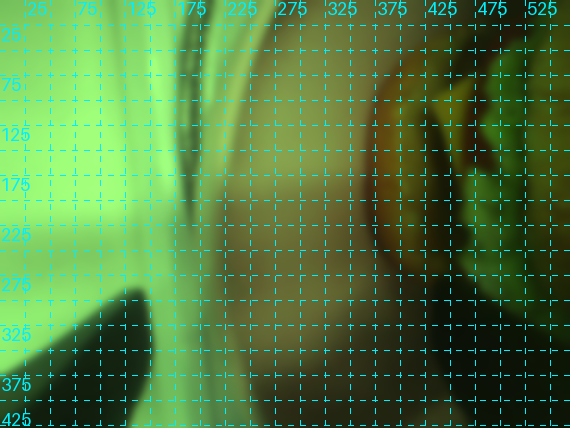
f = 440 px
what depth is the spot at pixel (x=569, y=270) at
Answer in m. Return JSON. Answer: {"estimate_m": 0.110}
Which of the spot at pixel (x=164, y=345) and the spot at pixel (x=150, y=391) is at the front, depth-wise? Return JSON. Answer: {"estimate": "spot at pixel (x=164, y=345)"}
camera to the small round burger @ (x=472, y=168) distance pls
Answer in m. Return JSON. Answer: {"estimate_m": 0.123}
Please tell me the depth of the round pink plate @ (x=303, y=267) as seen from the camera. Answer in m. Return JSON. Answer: {"estimate_m": 0.146}
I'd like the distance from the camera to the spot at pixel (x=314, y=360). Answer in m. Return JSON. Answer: {"estimate_m": 0.144}
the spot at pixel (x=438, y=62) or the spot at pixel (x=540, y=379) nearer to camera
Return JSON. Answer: {"estimate": "spot at pixel (x=540, y=379)"}
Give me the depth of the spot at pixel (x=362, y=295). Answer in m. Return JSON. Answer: {"estimate_m": 0.163}
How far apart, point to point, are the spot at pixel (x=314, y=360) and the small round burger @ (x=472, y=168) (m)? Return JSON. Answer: {"estimate_m": 0.076}
